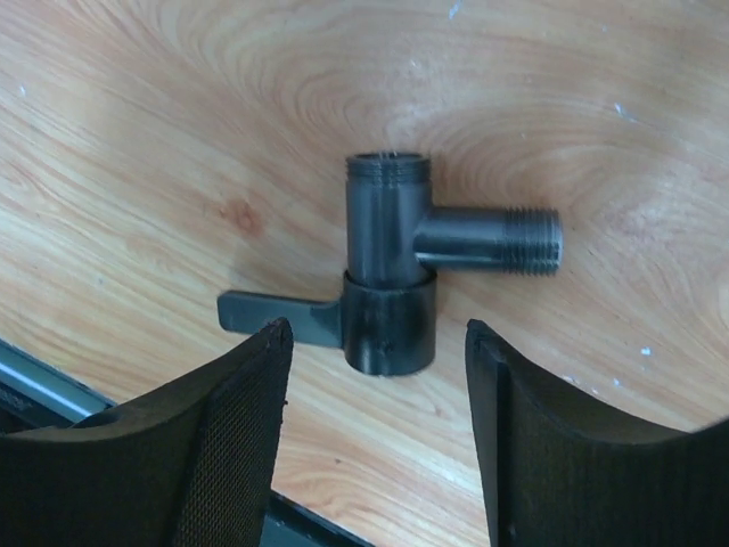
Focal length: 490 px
Judging from the image, how far is point (245, 392) from point (519, 128)?
[1] 0.201 m [2] 0.104 m
2
Report the depth value at point (519, 128).
[1] 0.140 m [2] 0.070 m
1
What's the range from the camera to point (245, 392)?
[1] 0.318 m [2] 0.216 m [3] 0.100 m [4] 0.147 m
3
Am I right that point (548, 237) is closer to the camera than point (560, 429), or not?
[1] No [2] Yes
1
From the camera's point of view, which is nearer: point (377, 95) or point (426, 372)?
[1] point (377, 95) [2] point (426, 372)
1
For the log: distance between point (548, 237) and point (377, 95)?
[1] 0.067 m [2] 0.096 m [3] 0.140 m
1
Depth to point (111, 128), please.
[1] 0.181 m [2] 0.372 m
1
